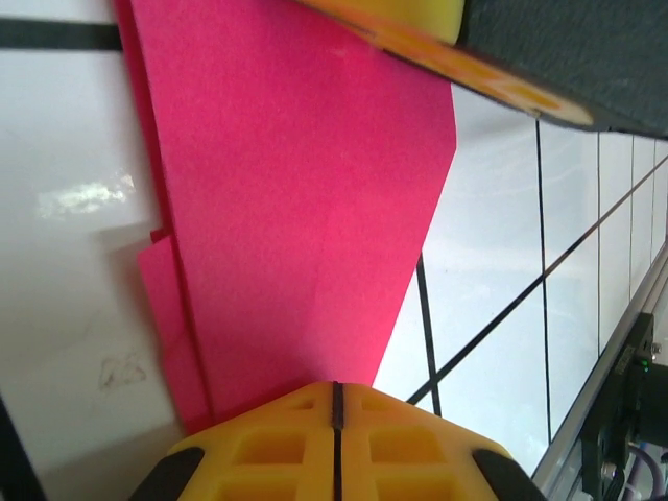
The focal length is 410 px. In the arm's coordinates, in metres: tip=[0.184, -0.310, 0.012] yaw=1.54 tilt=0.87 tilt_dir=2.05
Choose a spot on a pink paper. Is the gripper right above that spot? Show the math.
Pink paper: at (307, 143)
Going straight down, the gripper lands at: (321, 396)
Error right in the image ≈ -0.005 m
Error up in the image ≈ 0.058 m
Image right, in the arm's axes = (cos(yaw), sin(yaw)) = (cos(1.54), sin(1.54)) = (0.031, 1.000)
Image up, in the arm's axes = (-sin(yaw), cos(yaw)) = (-1.000, 0.031)
Move = error right * image right + error up * image up = -0.005 * (0.031, 1.000) + 0.058 * (-1.000, 0.031) = (-0.058, -0.003) m
New position = tip + move = (0.184, -0.310) + (-0.058, -0.003) = (0.126, -0.313) m
Length of the move = sqrt((-0.058)^2 + (-0.003)^2) = 0.058 m
Lined up (within 0.02 m)? 0.058 >= 0.02, so no
